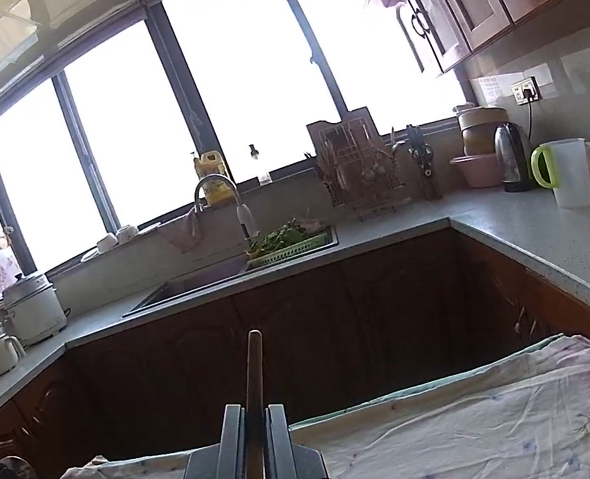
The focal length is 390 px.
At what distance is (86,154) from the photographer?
1.896 meters

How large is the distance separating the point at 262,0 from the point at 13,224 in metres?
1.917

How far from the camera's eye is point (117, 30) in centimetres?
174.5

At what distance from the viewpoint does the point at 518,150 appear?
1080 millimetres

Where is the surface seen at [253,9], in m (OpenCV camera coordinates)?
(-0.168, -1.196, 1.737)

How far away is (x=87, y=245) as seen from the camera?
6.512 ft

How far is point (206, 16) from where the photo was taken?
69.19 inches

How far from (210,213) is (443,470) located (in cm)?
151.6

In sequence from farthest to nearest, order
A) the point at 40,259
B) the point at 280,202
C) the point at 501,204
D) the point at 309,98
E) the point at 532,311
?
the point at 40,259 → the point at 309,98 → the point at 280,202 → the point at 501,204 → the point at 532,311

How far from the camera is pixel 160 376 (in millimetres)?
1249

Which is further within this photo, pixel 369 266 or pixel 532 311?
pixel 369 266

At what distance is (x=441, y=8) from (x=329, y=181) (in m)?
0.793

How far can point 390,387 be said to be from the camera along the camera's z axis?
121.1cm

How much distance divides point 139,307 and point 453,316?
1.129 metres

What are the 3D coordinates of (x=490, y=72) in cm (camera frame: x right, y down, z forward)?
(86.6, -77.3, 145.7)

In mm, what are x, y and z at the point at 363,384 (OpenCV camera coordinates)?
(236, 471, 1215)

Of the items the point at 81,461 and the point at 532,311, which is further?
the point at 81,461

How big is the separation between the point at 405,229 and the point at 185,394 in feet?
3.035

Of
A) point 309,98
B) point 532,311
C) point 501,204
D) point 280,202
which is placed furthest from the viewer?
point 309,98

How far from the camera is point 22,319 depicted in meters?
1.428

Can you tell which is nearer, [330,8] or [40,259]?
[330,8]

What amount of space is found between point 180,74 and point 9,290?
1345 millimetres

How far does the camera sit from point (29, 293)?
1471 millimetres
